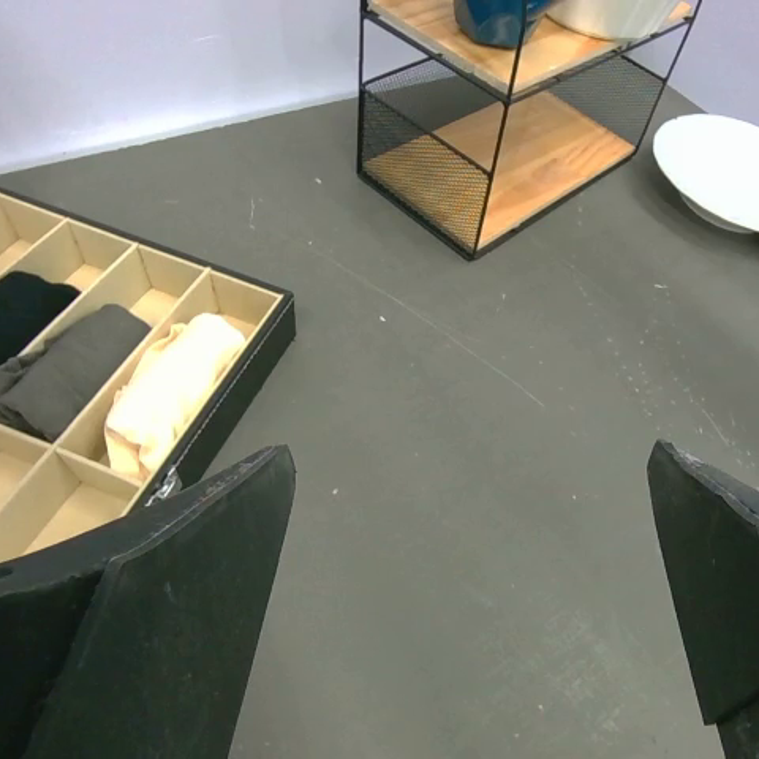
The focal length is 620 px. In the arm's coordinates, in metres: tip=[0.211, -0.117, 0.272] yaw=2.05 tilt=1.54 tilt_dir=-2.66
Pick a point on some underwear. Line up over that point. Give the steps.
Underwear: at (181, 385)
Where the gripper would land: (400, 694)
Error right in the picture: about -0.154 m
Error up in the picture: about 0.158 m
Picture right, in the arm's axes = (cos(yaw), sin(yaw)) = (cos(2.05), sin(2.05)) = (-0.461, 0.887)
Picture up, in the arm's axes = (-sin(yaw), cos(yaw)) = (-0.887, -0.461)
Move = error right * picture right + error up * picture up = -0.154 * (-0.461, 0.887) + 0.158 * (-0.887, -0.461) = (-0.069, -0.209) m
New position = tip + move = (0.211, -0.117) + (-0.069, -0.209) = (0.142, -0.326) m
Distance to move = sqrt((-0.069)^2 + (-0.209)^2) = 0.220 m
Lined up before moving (within 0.02 m)? 0.220 >= 0.02, so no
